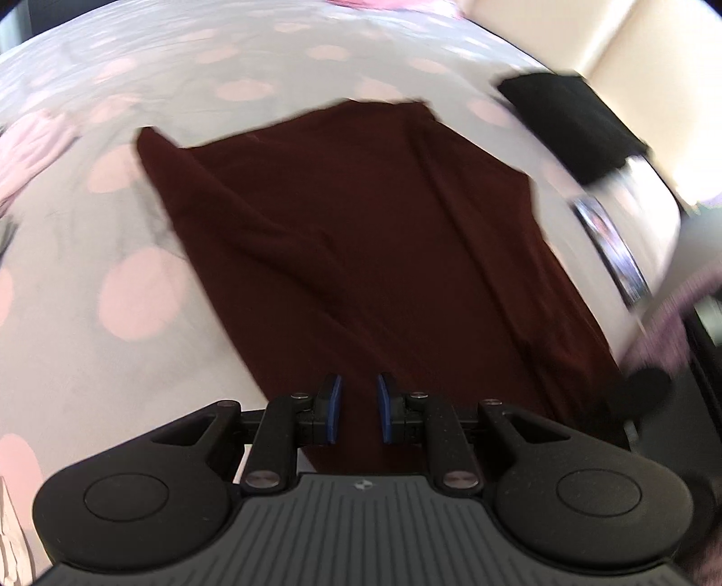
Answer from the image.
Could you check if the bed near <134, 225> is closer to the camera than 400 millimeters?

Yes.

What's the length of the vector from the bed near <134, 225> to the surface at <458, 399>? (Unit: millimeters) A rough figure will do.

273 millimeters.

Does the surface at <464, 561> sit beyond the 20 millimeters mark from the camera?

Yes.

Looking at this photo, what's the depth of the shirt near <361, 252>? (Unit: millimeters) A rough figure will do.

241 millimeters.

